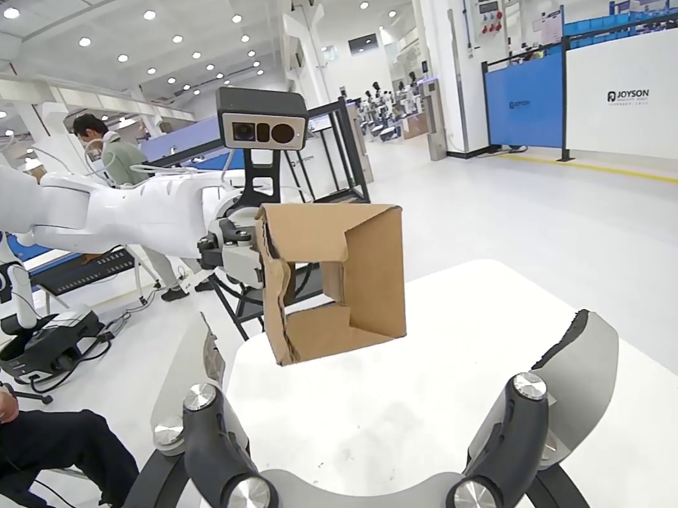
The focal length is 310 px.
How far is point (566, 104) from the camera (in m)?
2.920
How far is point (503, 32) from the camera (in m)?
3.230
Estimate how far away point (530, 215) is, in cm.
235.0
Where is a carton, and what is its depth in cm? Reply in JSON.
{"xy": [340, 281], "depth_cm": 17.8}
